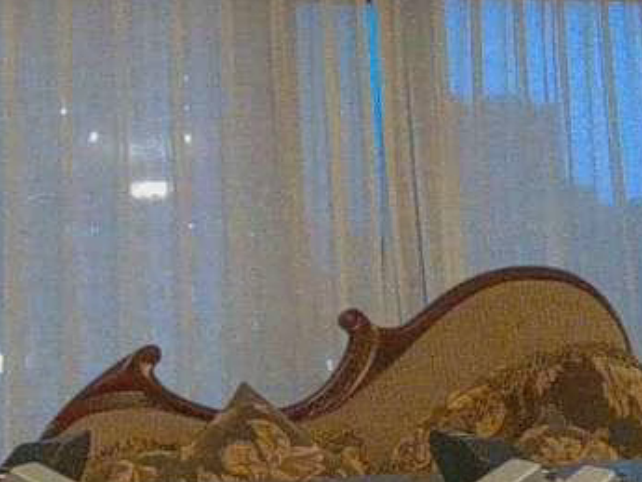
Input: In three-dimensional space, how far apart are the spot at pixel 313,45 and the spot at pixel 326,108, in centimeters? A rough figure will do. Number only.
Output: 24
Input: In three-dimensional space, how far apart are the spot at pixel 520,309 and the spot at pixel 562,112, in centimeters? A rough figure will do. Number only.
Output: 122
Input: In three-dimensional space, how far apart are the spot at pixel 419,127 and the spot at pixel 99,40, in centimeters? A rough figure will do. Number only.
Output: 123
Input: What depth does the camera see the spot at pixel 326,108 at, in centimeters? A rough figure will do. Number only.
Output: 277
Input: the depth at the spot at pixel 542,293, in centimeters? A rough figure will do. Number only.
Output: 216
Input: distance from camera to the spot at pixel 419,127, in centimeters? A rough figure will do. Number only.
Output: 288
Input: Pick the farther one: the spot at pixel 99,40 or the spot at pixel 520,309.
Output: spot at pixel 99,40
Input: Checking: how far is the spot at pixel 562,112 from my camera right now, in centimeters? A rough figure will do. Number only.
Output: 304
